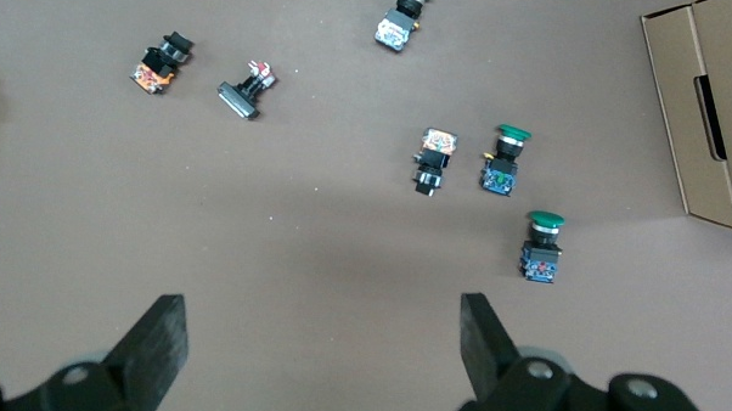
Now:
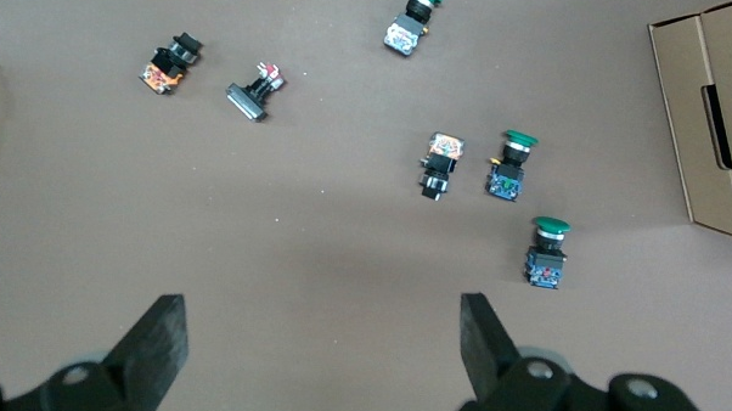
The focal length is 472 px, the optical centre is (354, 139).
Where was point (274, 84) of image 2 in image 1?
[265, 82]
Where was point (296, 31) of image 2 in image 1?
[286, 28]
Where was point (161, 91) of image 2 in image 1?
[152, 91]
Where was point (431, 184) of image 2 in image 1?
[424, 179]
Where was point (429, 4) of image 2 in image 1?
out of view
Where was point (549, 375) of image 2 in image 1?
on the gripper
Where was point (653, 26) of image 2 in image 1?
[645, 17]
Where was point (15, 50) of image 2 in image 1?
[6, 52]
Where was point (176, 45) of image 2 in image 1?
[167, 44]
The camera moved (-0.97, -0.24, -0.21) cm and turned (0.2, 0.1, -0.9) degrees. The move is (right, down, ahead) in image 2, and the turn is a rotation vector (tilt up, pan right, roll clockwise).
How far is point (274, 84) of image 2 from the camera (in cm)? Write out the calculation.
In image 1: (265, 82)
Lens distortion: small
Corrected for the turn = (265, 82) rotated by (-0.2, -0.1, 0.9) degrees = (265, 82)
Disparity in x = 265 - 274 = -9 px, too small to triangulate
Depth ≈ 56.0 cm
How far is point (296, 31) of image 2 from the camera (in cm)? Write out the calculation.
In image 1: (286, 28)
Lens distortion: small
Corrected for the turn = (286, 28) rotated by (-0.2, -0.1, 0.9) degrees = (287, 29)
Disparity in x = 287 - 296 = -9 px, too small to triangulate
Depth ≈ 56.8 cm
